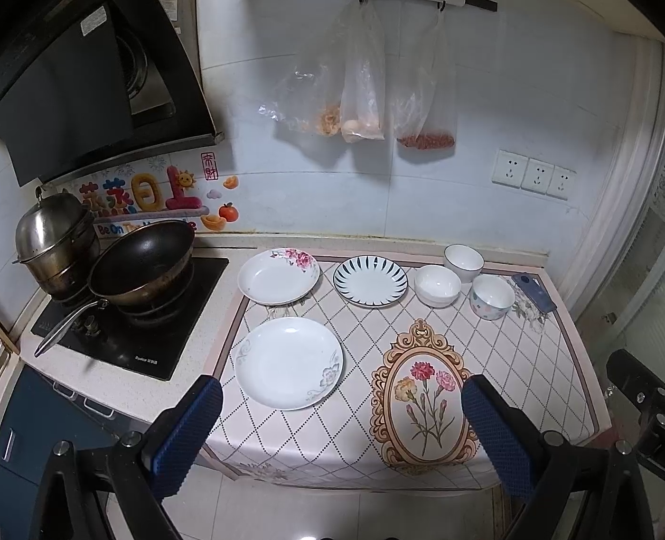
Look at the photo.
Question: Say the depth of the pink-flowered plate at [278, 276]. Give it in centimeters.
Answer: The depth is 73.0 cm.

Question: For this image, determine the depth of the spot at pixel [415, 406]. Give it in centimeters.
Answer: I'd say 45.9 cm.

Question: distance the cloth-covered counter at [505, 349] and the pink-flowered plate at [278, 276]
Give it in centimeters.
Answer: Estimated: 57.0 cm.

Question: Is the spot at pixel [509, 463] set back farther from the camera than the cloth-covered counter at [505, 349]?
Answer: Nope

Question: Distance, the spot at pixel [546, 297] to the white plate at [288, 362]? Give it in centimeters.
Answer: About 69.3 cm apart.

Question: Depth-wise, which is further back, the white plate at [288, 362] or the spot at pixel [323, 504]?
Answer: The spot at pixel [323, 504] sits farther back.

